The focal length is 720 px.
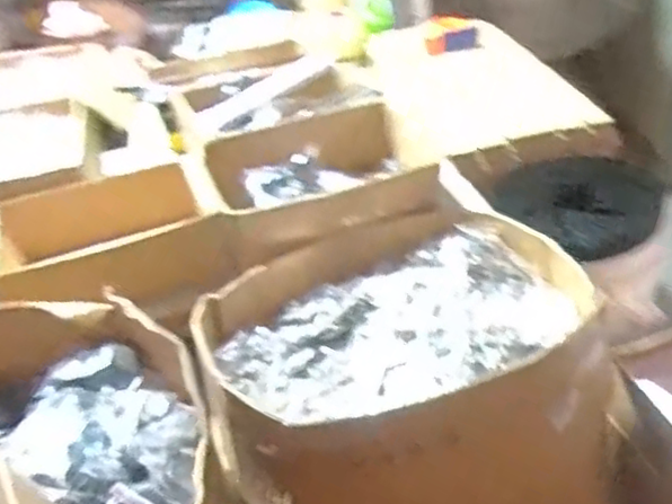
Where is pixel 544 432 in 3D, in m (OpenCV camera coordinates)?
(0.239, 0.209, 0.806)

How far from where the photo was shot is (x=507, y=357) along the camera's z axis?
832 mm

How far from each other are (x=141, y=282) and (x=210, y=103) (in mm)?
450

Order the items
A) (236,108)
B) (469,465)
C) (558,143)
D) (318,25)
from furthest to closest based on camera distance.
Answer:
(318,25)
(236,108)
(558,143)
(469,465)

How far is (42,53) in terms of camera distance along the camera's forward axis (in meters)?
1.695

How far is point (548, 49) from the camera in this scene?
2536 mm

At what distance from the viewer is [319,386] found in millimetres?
892

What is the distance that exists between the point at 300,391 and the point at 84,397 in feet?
0.758

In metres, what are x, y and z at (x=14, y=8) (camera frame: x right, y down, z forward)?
(-0.654, -0.508, 1.687)

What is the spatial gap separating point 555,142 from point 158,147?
821mm

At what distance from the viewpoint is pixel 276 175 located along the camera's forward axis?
1.216 m

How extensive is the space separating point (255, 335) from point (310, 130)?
0.472 metres

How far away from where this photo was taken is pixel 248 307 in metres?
1.040

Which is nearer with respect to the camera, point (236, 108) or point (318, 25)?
point (236, 108)

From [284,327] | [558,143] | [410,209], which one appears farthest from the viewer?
[558,143]

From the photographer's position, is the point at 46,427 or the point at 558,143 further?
the point at 558,143

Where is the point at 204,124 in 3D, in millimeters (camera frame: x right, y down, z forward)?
(-230, -231, 1395)

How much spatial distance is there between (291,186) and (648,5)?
1.815 metres

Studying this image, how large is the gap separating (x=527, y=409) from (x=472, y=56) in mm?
1037

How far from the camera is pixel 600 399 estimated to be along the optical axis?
0.845m

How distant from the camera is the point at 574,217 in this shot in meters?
1.059

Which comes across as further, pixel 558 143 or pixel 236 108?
pixel 236 108

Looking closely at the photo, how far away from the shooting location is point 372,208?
1107 mm
